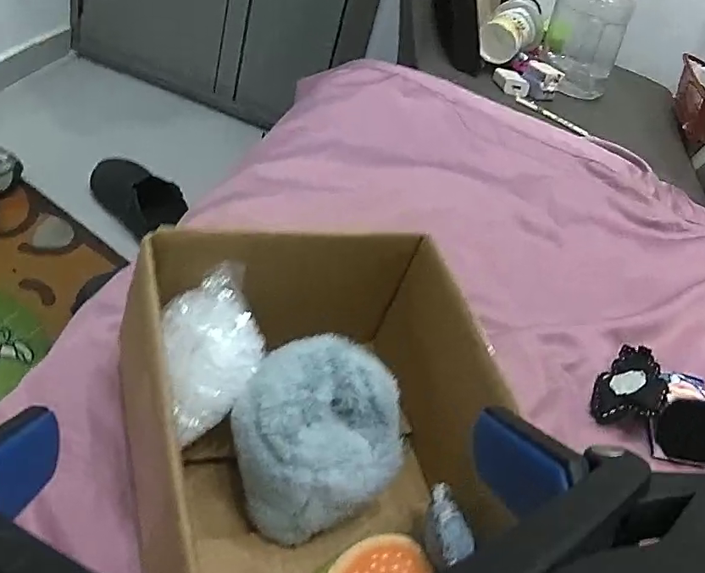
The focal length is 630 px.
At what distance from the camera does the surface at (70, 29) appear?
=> 1.466 m.
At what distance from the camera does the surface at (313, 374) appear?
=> 0.296 m.
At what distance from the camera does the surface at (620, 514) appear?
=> 0.083 m.
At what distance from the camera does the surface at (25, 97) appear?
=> 1.317 m.
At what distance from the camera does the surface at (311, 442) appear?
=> 0.282 m.
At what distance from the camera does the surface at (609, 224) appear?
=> 0.576 m.
